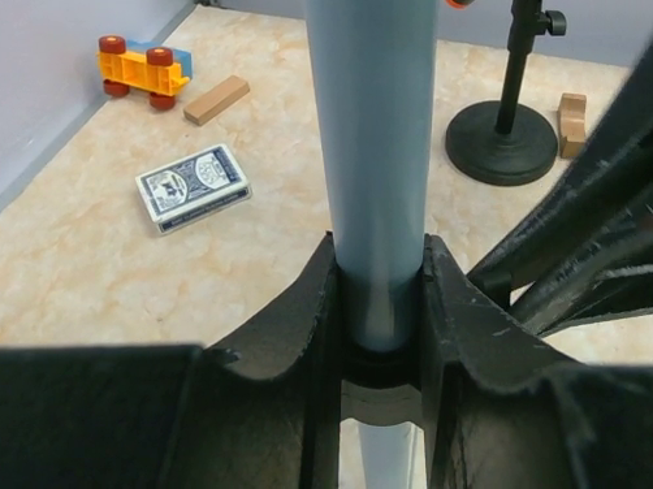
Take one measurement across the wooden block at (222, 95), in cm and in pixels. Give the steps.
Actual size ≈ 7.7 cm
Edge pixels: (189, 119), (244, 80)
Apparent size = sqrt((244 - 189)^2 + (119 - 80)^2) = 67 px
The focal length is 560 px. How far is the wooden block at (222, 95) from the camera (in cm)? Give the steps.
Depth = focal length * actual size / apparent size = 560 * 7.7 / 67 = 64.4 cm
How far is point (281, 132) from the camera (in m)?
0.60
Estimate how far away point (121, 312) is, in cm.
45.0
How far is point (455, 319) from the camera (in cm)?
9.1
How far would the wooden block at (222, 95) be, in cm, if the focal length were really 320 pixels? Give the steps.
Depth = focal length * actual size / apparent size = 320 * 7.7 / 67 = 36.8 cm
